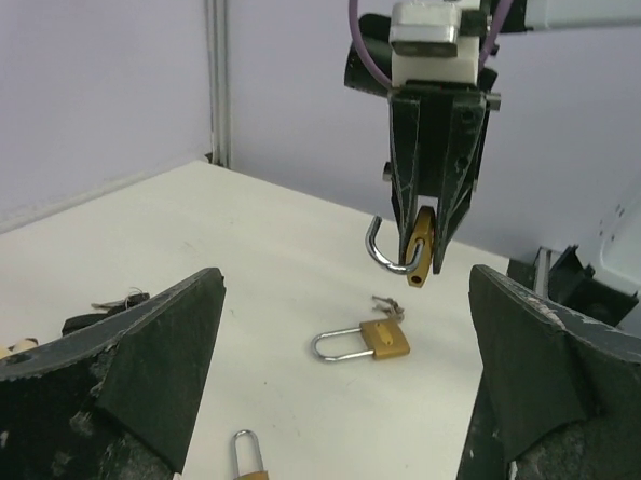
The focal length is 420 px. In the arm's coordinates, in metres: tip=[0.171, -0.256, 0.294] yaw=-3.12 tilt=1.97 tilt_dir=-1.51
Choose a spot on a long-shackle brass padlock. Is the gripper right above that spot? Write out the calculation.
Long-shackle brass padlock: at (253, 436)
Spot straight below the gripper: below the picture
Error right in the picture: about -0.064 m
Error up in the picture: about 0.130 m
Picture right, in the arm's axes = (cos(yaw), sin(yaw)) = (cos(-3.12), sin(-3.12)) = (-1.000, -0.022)
Picture up, in the arm's axes = (-sin(yaw), cos(yaw)) = (0.022, -1.000)
Move = error right * picture right + error up * picture up = -0.064 * (-1.000, -0.022) + 0.130 * (0.022, -1.000) = (0.067, -0.129) m
Goal = tip + move = (0.171, -0.256) + (0.067, -0.129) = (0.238, -0.385) m
Distance to move = sqrt(0.067^2 + (-0.129)^2) = 0.145 m
Lined up (within 0.02 m)? 0.145 >= 0.02, so no
